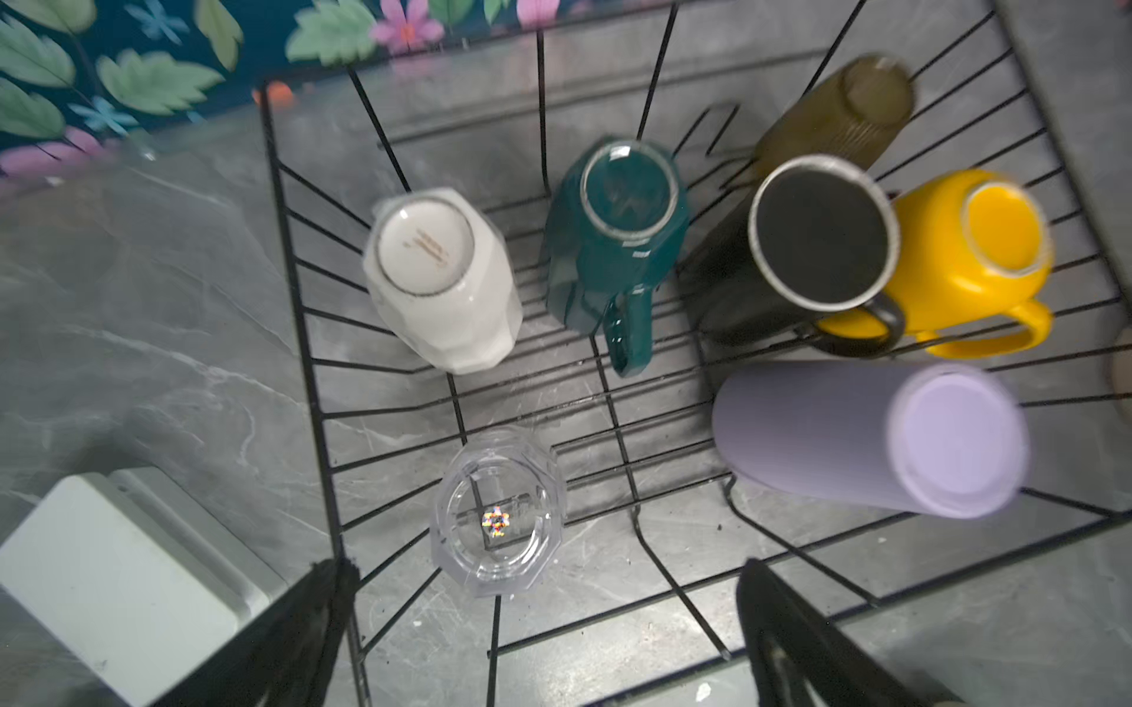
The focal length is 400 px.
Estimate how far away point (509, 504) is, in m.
0.20
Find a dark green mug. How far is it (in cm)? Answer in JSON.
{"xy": [619, 207], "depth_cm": 18.8}
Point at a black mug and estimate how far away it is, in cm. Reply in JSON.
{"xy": [796, 258], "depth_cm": 20.5}
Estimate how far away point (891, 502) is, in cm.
17.3
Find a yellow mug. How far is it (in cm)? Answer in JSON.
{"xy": [976, 248], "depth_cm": 20.6}
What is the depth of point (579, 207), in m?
0.19
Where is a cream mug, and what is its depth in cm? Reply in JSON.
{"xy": [434, 261], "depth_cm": 18.6}
